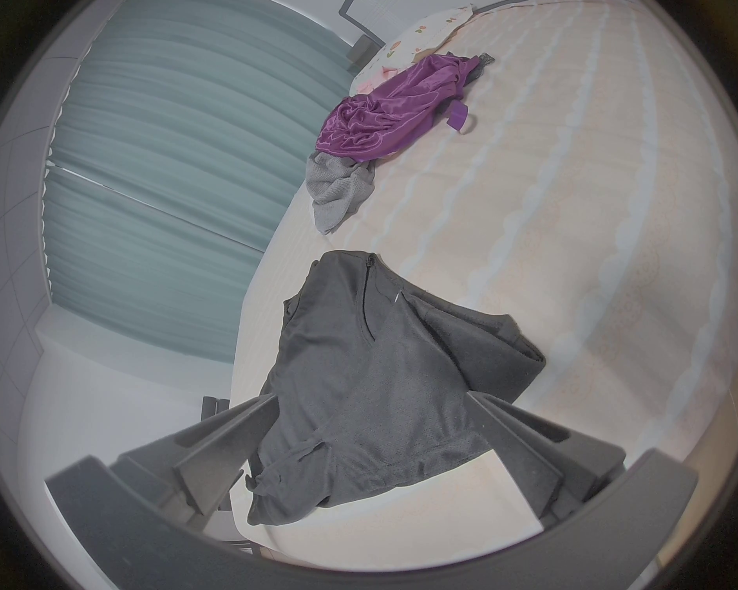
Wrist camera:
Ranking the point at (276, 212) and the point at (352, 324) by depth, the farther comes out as the point at (276, 212).
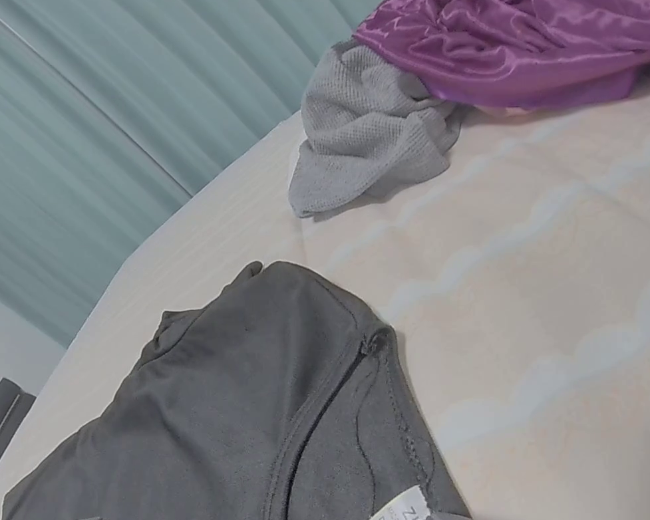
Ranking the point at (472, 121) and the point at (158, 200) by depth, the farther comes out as the point at (158, 200).
